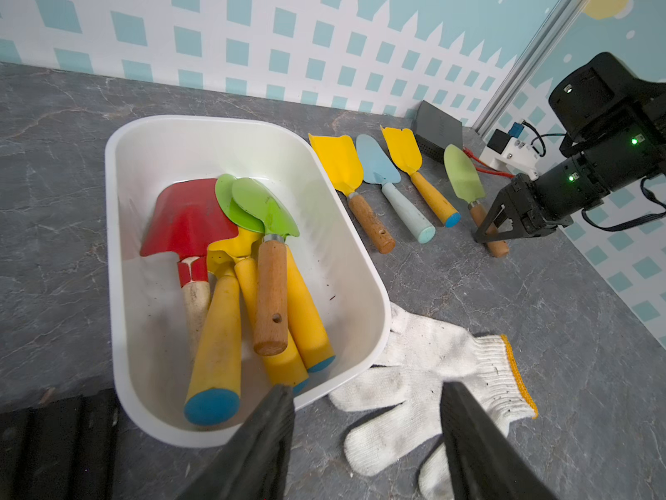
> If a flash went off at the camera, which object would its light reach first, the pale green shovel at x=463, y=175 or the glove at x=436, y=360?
The glove
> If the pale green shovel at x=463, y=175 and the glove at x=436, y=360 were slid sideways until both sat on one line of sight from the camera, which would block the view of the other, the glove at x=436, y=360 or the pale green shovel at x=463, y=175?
The glove
